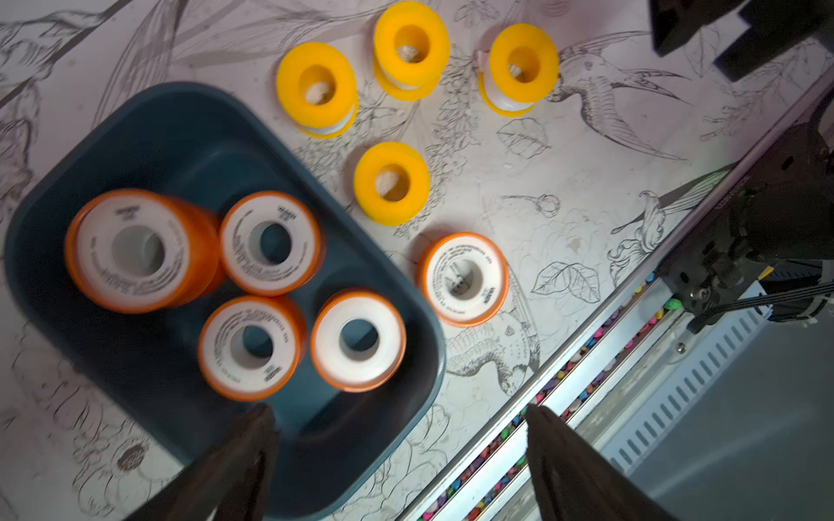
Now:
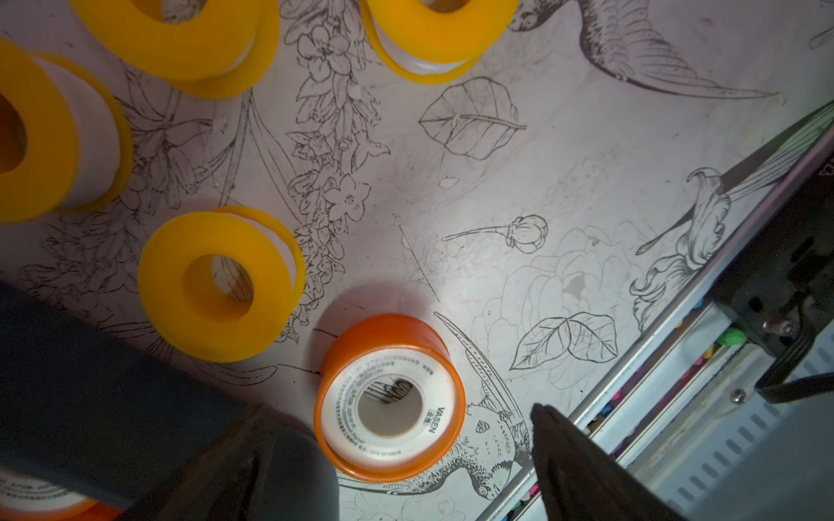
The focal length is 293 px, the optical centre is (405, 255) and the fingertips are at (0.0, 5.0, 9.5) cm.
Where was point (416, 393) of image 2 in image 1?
[478, 278]
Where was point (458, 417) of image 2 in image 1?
[501, 297]
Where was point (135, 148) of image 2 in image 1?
[357, 114]
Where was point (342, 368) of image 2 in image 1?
[444, 242]
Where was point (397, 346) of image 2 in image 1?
[475, 237]
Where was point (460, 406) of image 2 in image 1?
[504, 290]
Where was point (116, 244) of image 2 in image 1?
[331, 158]
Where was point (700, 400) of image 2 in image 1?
[656, 346]
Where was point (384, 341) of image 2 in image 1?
[468, 235]
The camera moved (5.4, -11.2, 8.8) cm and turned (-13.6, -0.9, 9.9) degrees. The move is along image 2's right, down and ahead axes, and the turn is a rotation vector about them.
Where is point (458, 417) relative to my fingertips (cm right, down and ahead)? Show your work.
In image 1: (501, 297)
Lens distortion: small
Without the rotation = (501, 297) rotated by (13.6, 0.9, -9.9) degrees = (506, 210)
Disparity in y = 210 − 417 = -207 px
Pixels from centre = 210 − 255 = -45 px
Depth = (focal length × move down − pixels from centre × move ahead) ÷ disparity = (293 × (-11.2) − (-45) × 8.8) ÷ (-207) = (-3281.6 − (-396)) ÷ (-207) = -2885.6 ÷ (-207) = 13.9 cm
Right of the camera ≈ 2.5 cm
Down from the camera ≈ 7.2 cm
From the fingertips = (right, down, depth) − fingertips = (2.5, 7.2, 13.9) − (0.0, 5.0, 9.5) = (2.5, 2.2, 4.4) cm
Would closing now pinch that exact spot? no
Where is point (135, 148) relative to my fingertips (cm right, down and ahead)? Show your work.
In image 1: (357, 114)
Lens distortion: small
Without the rotation = (357, 114) rotated by (13.6, 0.9, -9.9) degrees = (321, 29)
Disparity in x = 321 − 135 = 186 px
Pixels from centre = 321 − 405 = -84 px
Depth = (focal length × move right − pixels from centre × move ahead) ÷ disparity = (293 × 5.4 − (-84) × 8.8) ÷ 186 = (1582.2 − (-739.2)) ÷ 186 = 2321.4 ÷ 186 = 12.5 cm
Right of the camera ≈ -11.5 cm
Down from the camera ≈ -4.3 cm
From the fingertips = (right, down, depth) − fingertips = (-11.5, -4.3, 12.5) − (0.0, 5.0, 9.5) = (-11.5, -9.3, 3.0) cm
Would closing now pinch that exact spot? no
